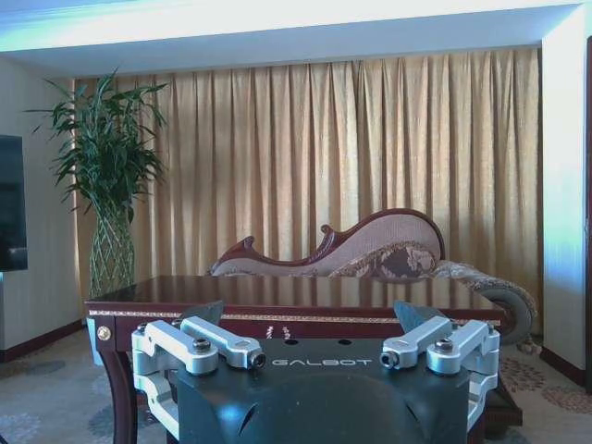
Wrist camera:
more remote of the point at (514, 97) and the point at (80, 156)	point at (514, 97)
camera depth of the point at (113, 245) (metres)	2.63
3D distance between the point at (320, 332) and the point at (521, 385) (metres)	1.91
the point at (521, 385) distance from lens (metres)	2.19
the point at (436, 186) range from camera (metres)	3.03
